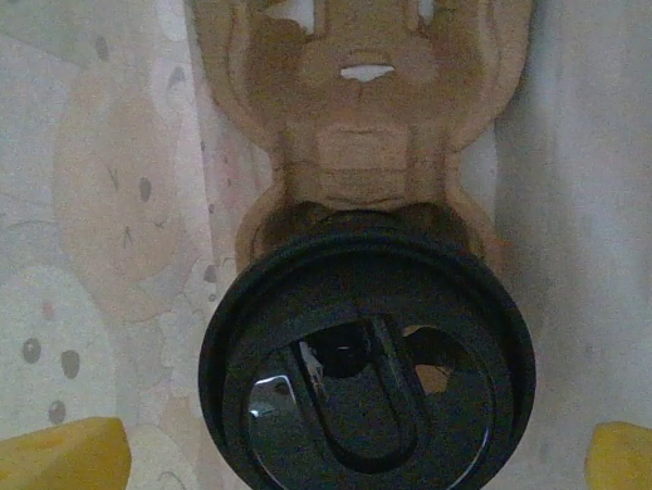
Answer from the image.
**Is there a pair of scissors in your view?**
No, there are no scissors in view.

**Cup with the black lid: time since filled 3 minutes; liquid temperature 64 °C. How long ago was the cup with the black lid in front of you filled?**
3 minutes ago.

**For this image, determine the depth of the coffee at 364,386. No need to be exact.**
116 millimeters

**How far off is point 514,432 from whoever took this picture? No need to be exact.**
126 millimeters

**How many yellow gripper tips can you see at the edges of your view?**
Two yellow gripper tips are visible.

**Between point 24,416 and point 108,270, what's closest to the camera?**
point 24,416

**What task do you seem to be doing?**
I seem to be picking up a lidded cup from a cardboard drink carrier or placing it there.

